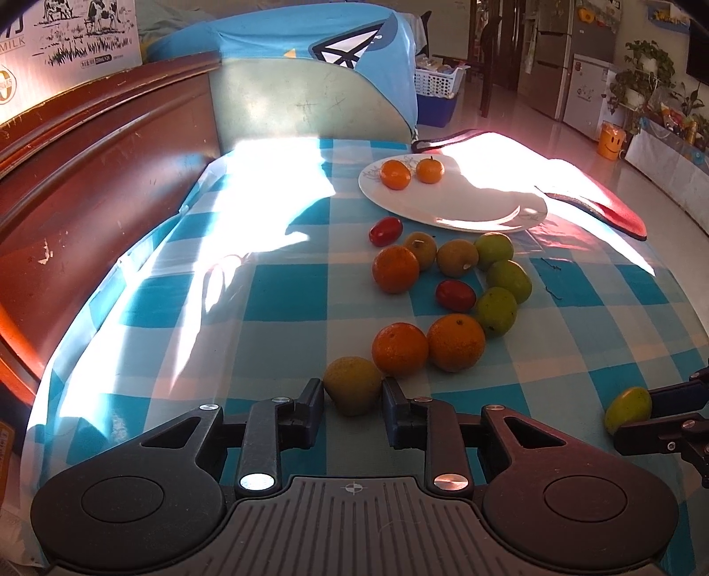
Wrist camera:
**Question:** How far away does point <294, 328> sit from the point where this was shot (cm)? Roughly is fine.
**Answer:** 20 cm.

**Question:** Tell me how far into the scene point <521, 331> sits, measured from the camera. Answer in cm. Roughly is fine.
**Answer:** 20 cm.

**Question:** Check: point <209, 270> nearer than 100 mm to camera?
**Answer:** No.

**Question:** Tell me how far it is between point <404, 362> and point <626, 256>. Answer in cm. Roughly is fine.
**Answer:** 30 cm.

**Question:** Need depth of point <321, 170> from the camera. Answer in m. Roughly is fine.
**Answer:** 0.39 m.

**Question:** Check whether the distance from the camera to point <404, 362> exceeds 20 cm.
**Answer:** No.

